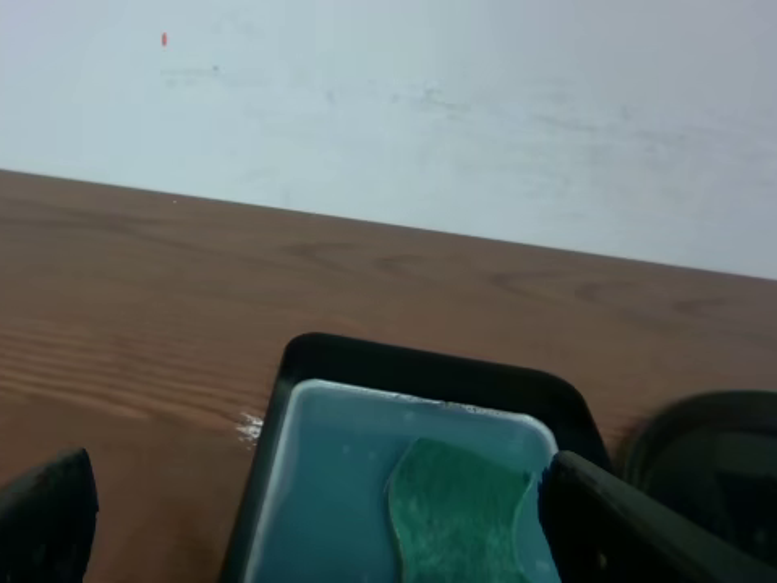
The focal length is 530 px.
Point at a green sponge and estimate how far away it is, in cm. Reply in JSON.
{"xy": [454, 493], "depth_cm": 26.1}
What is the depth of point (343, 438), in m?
0.32
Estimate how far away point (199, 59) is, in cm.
53.8
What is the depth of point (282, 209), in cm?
61.2
